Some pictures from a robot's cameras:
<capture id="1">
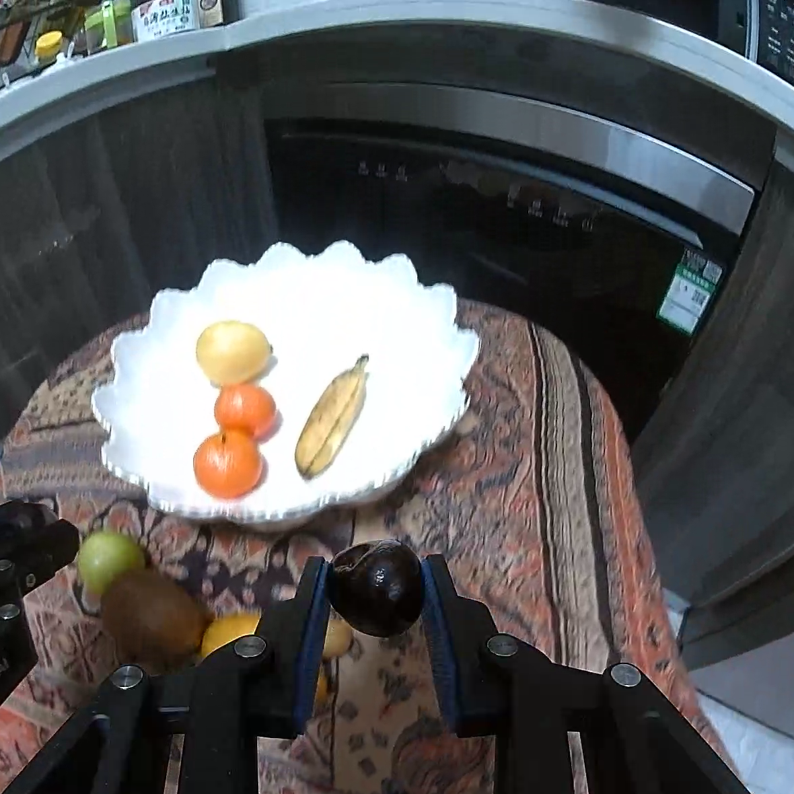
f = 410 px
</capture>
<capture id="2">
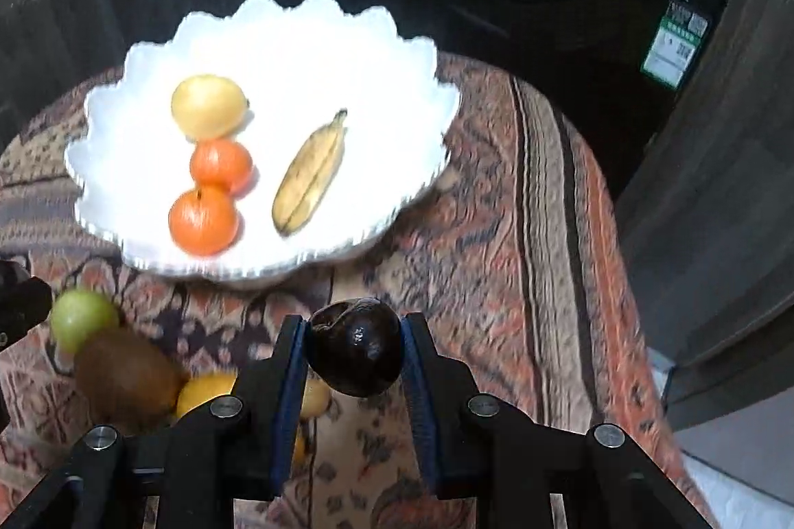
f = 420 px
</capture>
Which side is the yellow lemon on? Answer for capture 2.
left
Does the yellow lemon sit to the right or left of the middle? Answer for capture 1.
left
